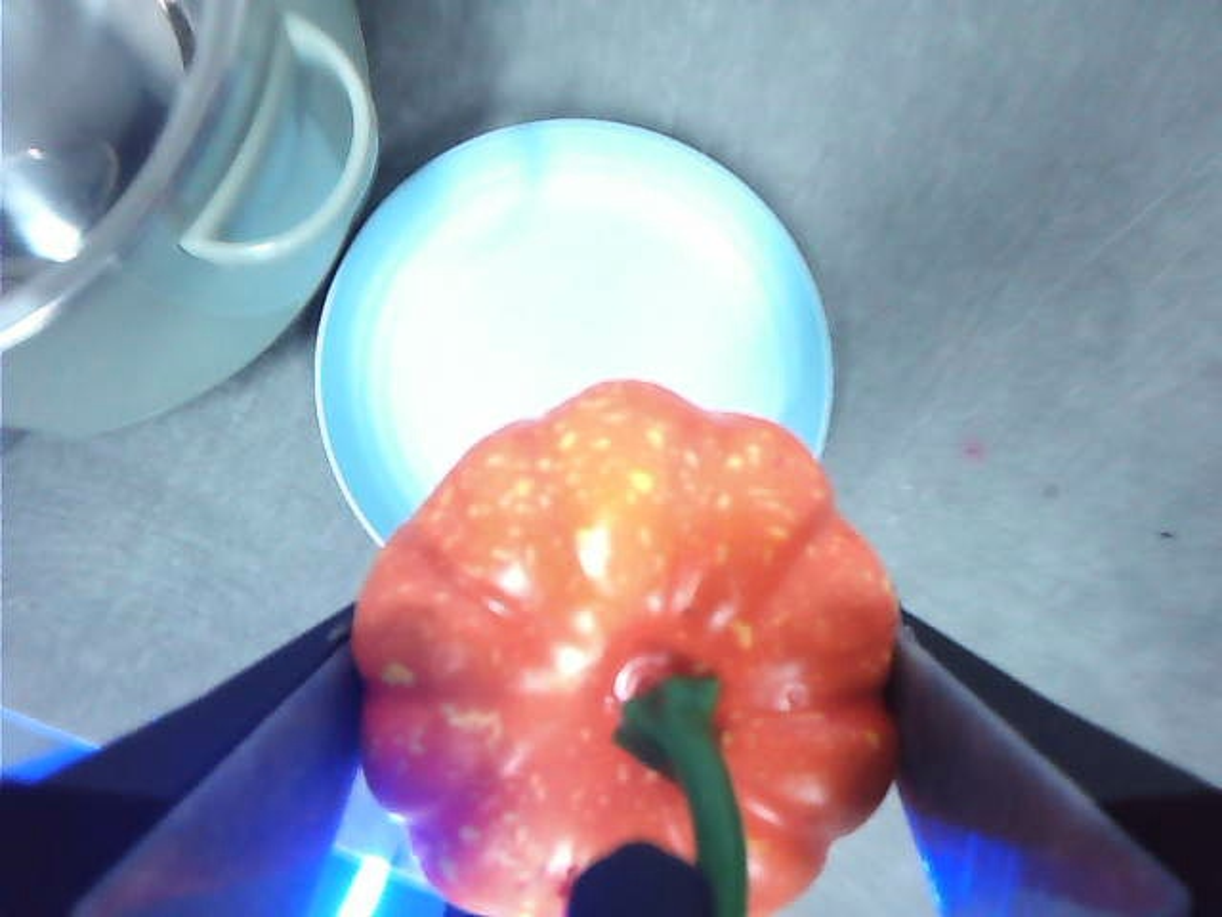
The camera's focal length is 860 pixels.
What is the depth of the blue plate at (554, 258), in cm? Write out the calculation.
Actual size ≈ 19.4 cm
Edges: (317, 361), (803, 260)
Size in the image = √((803 − 317)² + (361 − 260)²) = 496 px
Depth = focal length × actual size / size in the image = 860 × 19.4 / 496 = 33.6 cm
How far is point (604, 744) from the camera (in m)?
0.098
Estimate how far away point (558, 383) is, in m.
0.359
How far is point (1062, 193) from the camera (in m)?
0.368
